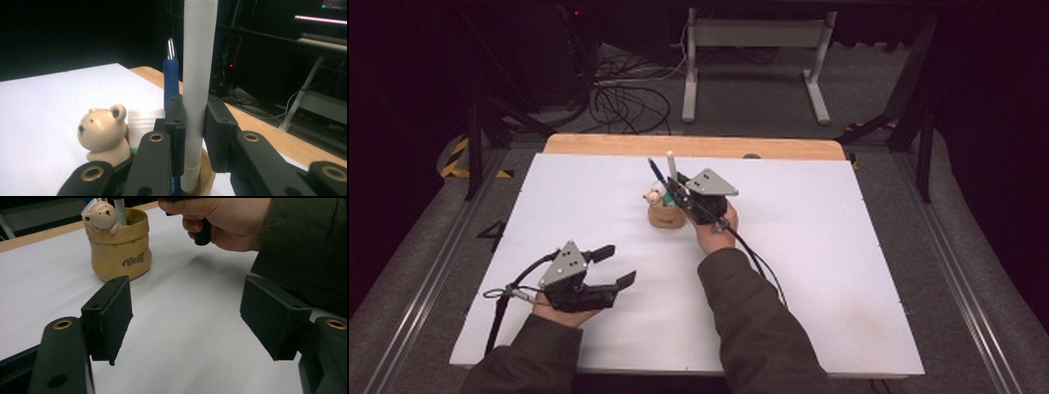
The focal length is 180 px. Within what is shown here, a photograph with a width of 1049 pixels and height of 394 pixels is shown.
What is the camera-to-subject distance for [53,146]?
0.204 metres

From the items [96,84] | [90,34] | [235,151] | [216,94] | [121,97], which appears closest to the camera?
[235,151]

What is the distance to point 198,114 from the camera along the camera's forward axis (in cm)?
8.5

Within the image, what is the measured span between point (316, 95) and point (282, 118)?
362mm

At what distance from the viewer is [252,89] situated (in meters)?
1.758

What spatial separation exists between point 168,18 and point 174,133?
1.300 meters

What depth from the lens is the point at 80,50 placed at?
0.977 meters

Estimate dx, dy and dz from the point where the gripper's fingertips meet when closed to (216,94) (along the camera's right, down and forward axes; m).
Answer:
(0.431, -0.044, 1.726)

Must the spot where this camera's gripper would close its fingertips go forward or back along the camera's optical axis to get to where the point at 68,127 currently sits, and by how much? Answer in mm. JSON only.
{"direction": "forward", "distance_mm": 123}

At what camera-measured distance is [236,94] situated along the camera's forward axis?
1998 mm

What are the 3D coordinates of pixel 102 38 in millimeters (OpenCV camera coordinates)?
(-423, -349, 1043)

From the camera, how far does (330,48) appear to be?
2.432 feet

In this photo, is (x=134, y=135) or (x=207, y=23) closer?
(x=207, y=23)

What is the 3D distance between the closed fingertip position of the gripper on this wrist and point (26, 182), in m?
0.170

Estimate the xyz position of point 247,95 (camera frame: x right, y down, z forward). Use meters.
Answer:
(0.777, -0.021, 1.872)

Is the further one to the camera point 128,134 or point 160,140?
point 128,134

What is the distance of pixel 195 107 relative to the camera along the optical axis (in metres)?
0.084

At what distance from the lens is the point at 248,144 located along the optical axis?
0.063 meters

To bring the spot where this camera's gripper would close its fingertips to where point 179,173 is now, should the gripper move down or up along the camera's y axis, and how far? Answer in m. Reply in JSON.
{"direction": "down", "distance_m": 0.025}

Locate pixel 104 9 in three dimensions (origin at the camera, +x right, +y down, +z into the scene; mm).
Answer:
(-384, -496, 988)

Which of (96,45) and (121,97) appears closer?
(121,97)

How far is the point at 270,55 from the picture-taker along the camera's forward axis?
153.1 cm

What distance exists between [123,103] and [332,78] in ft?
5.662

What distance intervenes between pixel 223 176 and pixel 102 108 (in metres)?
0.203

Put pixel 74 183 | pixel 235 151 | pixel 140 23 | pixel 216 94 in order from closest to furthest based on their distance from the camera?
pixel 74 183, pixel 235 151, pixel 140 23, pixel 216 94

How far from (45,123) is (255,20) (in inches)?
75.37

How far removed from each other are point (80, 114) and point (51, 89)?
101 mm
